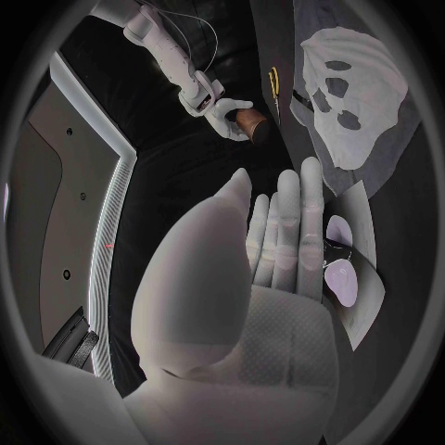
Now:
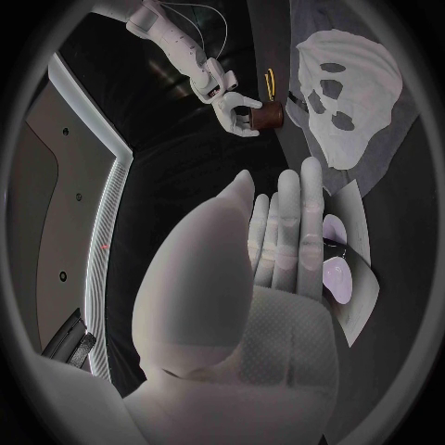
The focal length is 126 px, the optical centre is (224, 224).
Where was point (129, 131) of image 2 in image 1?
[132, 131]
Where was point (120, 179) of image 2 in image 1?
[123, 179]
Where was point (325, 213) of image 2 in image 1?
[330, 214]
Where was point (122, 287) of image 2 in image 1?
[126, 286]
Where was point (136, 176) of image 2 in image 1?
[140, 176]
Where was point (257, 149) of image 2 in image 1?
[261, 149]
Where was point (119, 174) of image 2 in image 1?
[122, 174]
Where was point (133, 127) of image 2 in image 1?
[137, 127]
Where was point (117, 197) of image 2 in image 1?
[120, 197]
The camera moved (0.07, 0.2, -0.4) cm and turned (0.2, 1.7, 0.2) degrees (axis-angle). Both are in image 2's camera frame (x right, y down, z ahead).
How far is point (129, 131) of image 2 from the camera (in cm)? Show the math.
Match in image 1: (132, 131)
Lens distortion: too large to triangulate
Depth ≈ 110.2 cm
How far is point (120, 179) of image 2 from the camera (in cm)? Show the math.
Match in image 1: (123, 179)
Lens distortion: too large to triangulate
Depth ≈ 117.4 cm
